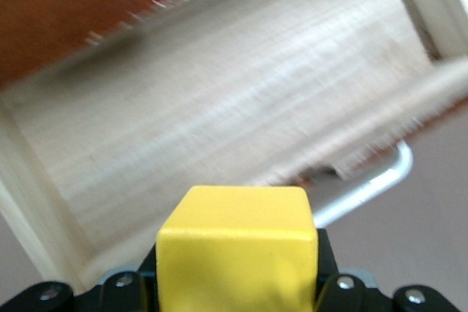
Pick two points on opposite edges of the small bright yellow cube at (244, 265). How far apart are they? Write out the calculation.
Physical size ≈ 5.2 cm
Endpoints: (157, 265), (316, 265)
Apparent size = 316 - 157 = 159 px
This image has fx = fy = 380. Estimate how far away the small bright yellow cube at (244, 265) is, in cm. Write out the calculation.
Depth = focal length * physical size / apparent size = 380 * 5.2 / 159 = 12.4 cm
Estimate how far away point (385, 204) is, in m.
0.431
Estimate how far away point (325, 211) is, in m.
0.275
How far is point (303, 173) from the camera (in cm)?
25.8
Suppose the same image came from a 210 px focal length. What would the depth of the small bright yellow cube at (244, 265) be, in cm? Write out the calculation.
Depth = focal length * physical size / apparent size = 210 * 5.2 / 159 = 6.9 cm
